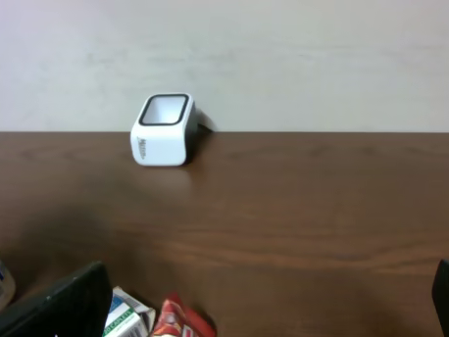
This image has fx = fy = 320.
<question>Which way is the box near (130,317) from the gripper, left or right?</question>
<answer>left</answer>
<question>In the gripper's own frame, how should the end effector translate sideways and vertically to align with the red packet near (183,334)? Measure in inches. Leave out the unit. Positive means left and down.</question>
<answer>+2.5, +5.2</answer>
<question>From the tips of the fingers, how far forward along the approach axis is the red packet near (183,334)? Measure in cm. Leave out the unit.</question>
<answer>9.1</answer>
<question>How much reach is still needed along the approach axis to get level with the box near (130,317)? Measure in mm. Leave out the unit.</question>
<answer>105</answer>
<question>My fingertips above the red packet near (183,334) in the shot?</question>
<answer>yes</answer>
